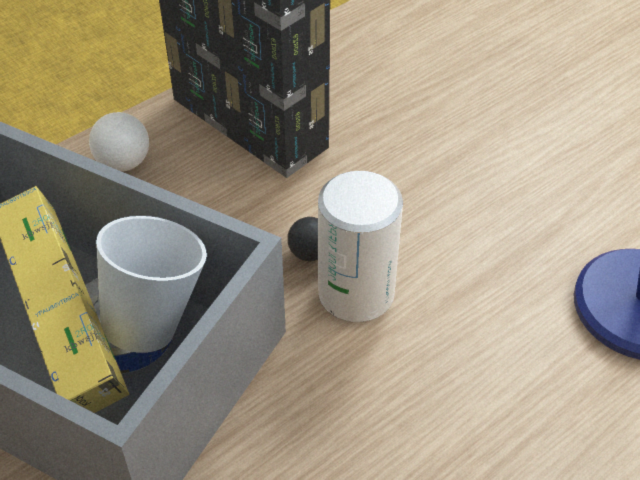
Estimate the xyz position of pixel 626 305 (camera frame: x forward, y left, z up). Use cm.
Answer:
(80.1, -25.7, -5.5)

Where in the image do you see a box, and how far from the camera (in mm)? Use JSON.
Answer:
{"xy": [58, 304], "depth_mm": 709}

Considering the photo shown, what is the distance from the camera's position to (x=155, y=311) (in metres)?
0.70

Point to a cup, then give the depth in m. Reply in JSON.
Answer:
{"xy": [140, 299], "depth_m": 0.687}

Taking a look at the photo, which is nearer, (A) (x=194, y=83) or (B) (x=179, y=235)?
(B) (x=179, y=235)

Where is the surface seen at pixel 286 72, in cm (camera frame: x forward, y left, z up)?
(83.3, 2.9, 14.6)

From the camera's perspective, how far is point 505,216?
0.89m

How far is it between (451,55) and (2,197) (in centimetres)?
50.0

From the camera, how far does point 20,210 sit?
2.483 feet

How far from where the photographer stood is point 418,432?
0.74 m

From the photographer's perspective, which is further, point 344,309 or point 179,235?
point 344,309

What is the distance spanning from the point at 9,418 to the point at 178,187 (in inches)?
12.38

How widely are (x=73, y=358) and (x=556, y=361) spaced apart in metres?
0.39

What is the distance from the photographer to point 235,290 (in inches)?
26.85

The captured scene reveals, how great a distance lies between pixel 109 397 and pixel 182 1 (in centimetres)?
38.5

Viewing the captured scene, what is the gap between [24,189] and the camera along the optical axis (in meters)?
0.84

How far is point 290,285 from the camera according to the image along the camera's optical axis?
33.01 inches

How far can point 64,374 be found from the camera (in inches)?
26.78

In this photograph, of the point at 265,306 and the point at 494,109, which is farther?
the point at 494,109
